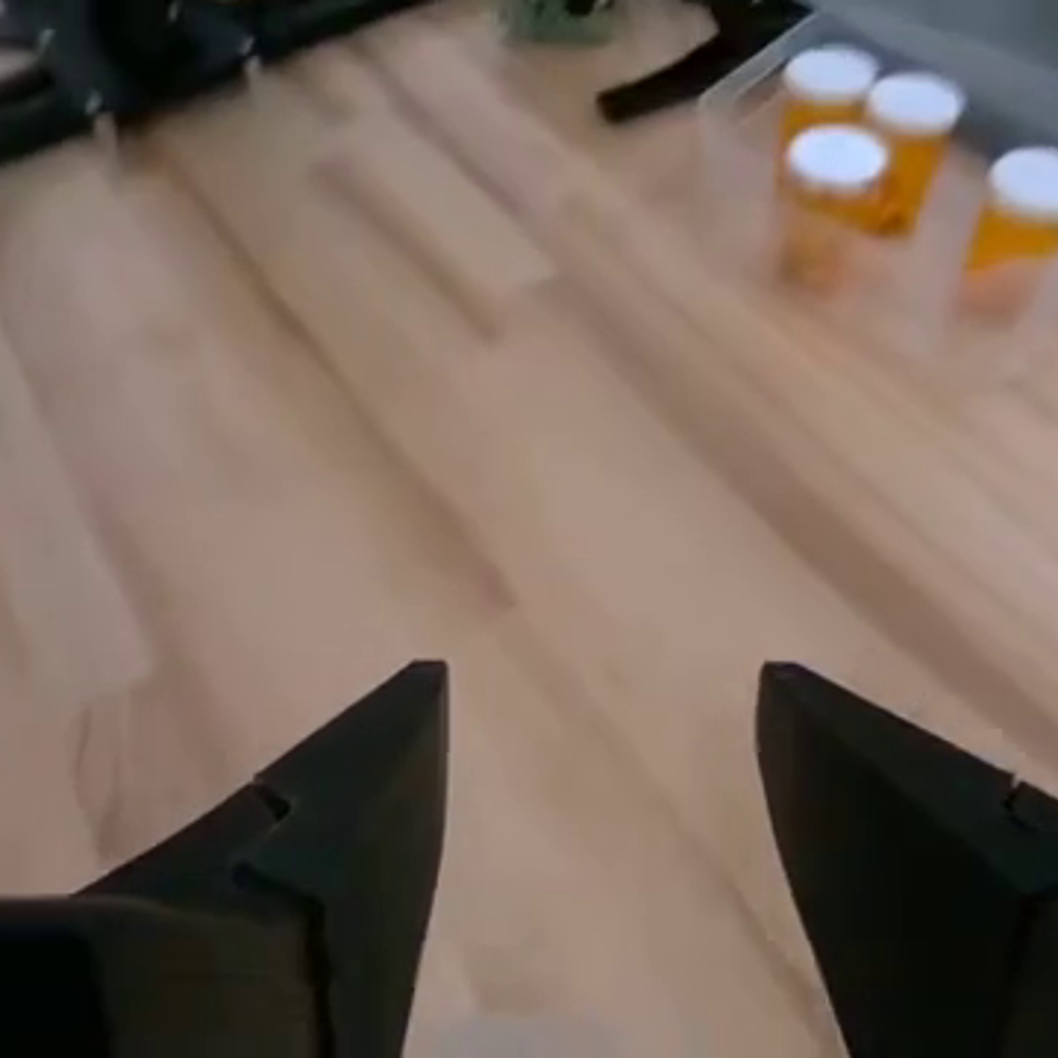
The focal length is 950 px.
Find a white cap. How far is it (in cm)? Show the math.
Location: (915, 104)
Endpoints: (868, 104), (962, 104)
Size in pixels = 962 - 868 = 94 px
True size: about 4.7 cm
Distance = focal length * true size / size in pixels = 950 * 4.7 / 94 = 47.5 cm
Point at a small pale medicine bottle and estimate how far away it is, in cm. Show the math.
Location: (836, 157)
Endpoints: (823, 288), (841, 127)
Size in pixels = sqrt((841 - 823)^2 + (288 - 127)^2) = 162 px
True size: about 7.7 cm
Distance = focal length * true size / size in pixels = 950 * 7.7 / 162 = 45.2 cm
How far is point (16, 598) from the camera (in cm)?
42.7
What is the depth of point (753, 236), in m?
0.52
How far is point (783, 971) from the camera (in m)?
0.32
